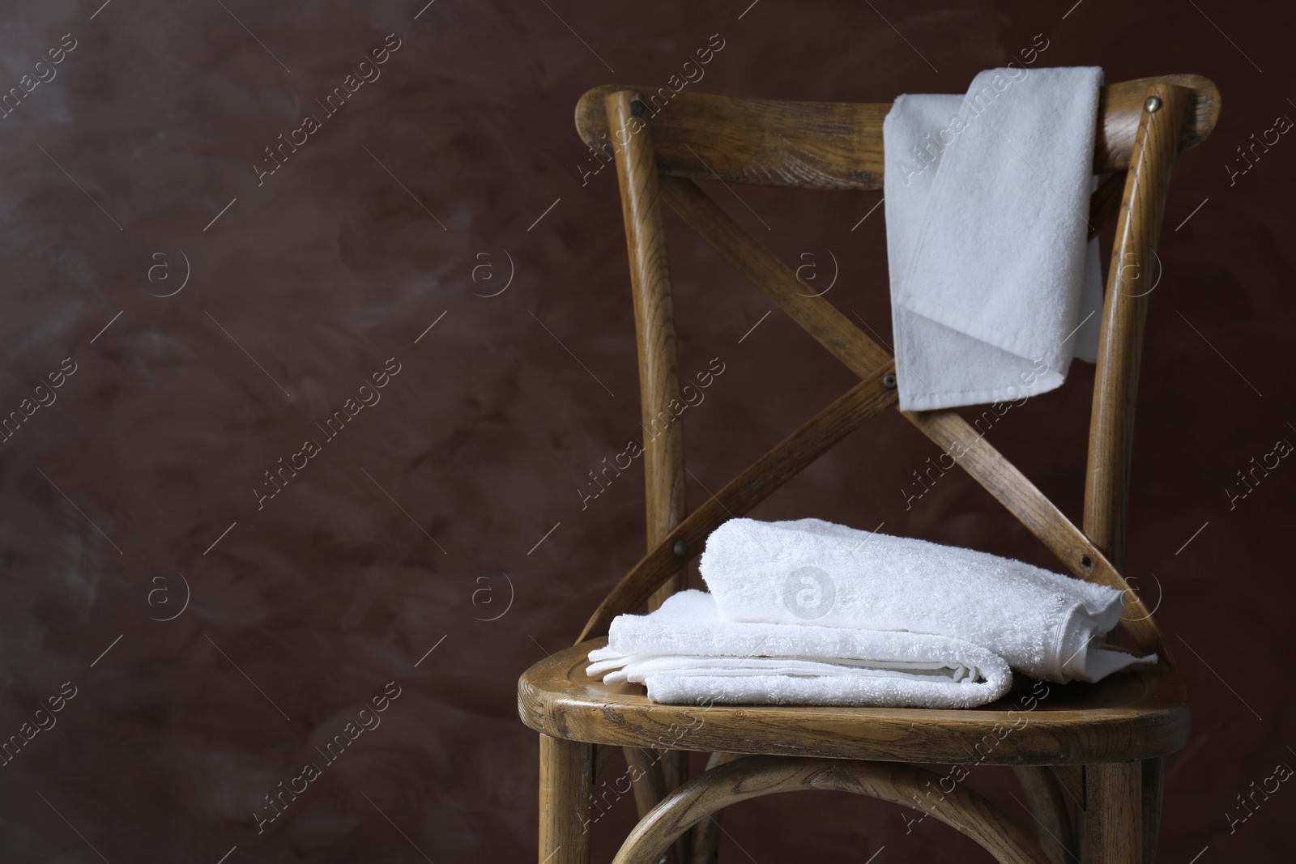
Quick one: the folded white towel at (914,592) or the chair backrest, which is farther out from the camera? -> Between the chair backrest and the folded white towel at (914,592), the more distant from the lens is the chair backrest.
Longest side of the chair top rail — how long? (Unit: millimeters) -> At full length, the chair top rail measures close to 477 millimetres.
What is the distance between the camera and the chair top rail? (Unit: millimeters) -> Relative to the camera, the chair top rail sits at a depth of 1134 millimetres.
What is the longest dimension of the folded white towel at (914,592)? (Unit: millimeters) -> End to end, the folded white towel at (914,592) spans about 274 millimetres.
